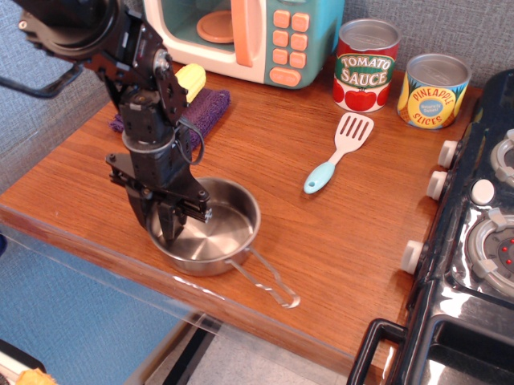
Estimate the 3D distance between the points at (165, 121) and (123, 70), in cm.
8.0
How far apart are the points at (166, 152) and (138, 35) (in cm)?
11.1
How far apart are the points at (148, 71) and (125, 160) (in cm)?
13.3
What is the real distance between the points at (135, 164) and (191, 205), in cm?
5.7
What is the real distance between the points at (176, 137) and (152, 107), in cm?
4.7
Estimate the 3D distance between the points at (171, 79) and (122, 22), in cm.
9.5
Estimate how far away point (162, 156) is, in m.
0.380
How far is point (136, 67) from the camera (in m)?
0.291
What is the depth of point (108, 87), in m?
0.344
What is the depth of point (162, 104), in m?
0.344
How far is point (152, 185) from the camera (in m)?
0.399
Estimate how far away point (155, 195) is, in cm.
41.8
